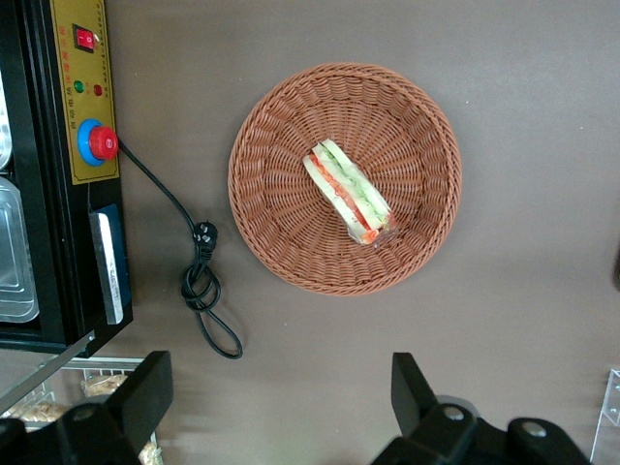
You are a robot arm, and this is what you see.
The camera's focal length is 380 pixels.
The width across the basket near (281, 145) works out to 11 in.
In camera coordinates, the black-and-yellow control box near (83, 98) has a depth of 18 in.
